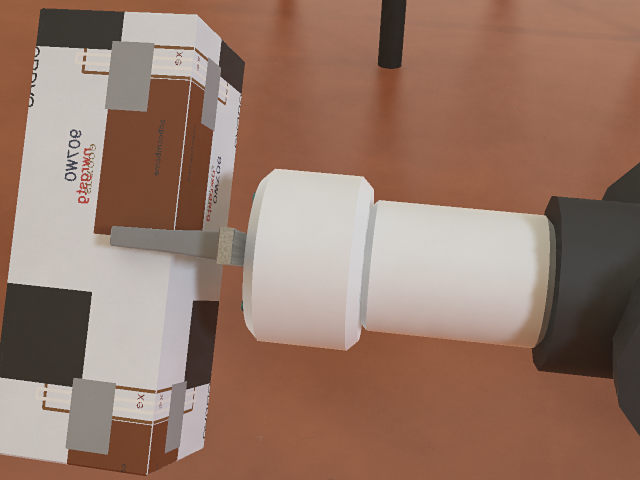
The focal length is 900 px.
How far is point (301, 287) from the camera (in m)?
0.346
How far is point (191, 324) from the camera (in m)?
0.380
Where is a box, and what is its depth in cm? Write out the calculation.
Position in the image: (92, 301)
Opposite edges: (94, 467), (143, 12)
Size in pixels = √((143 - 94)² + (467 - 12)²) = 458 px
Physical size ≈ 18.0 cm
Distance = focal length × physical size / size in pixels = 900 × 18.0 / 458 = 35.4 cm
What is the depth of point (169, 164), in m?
0.352
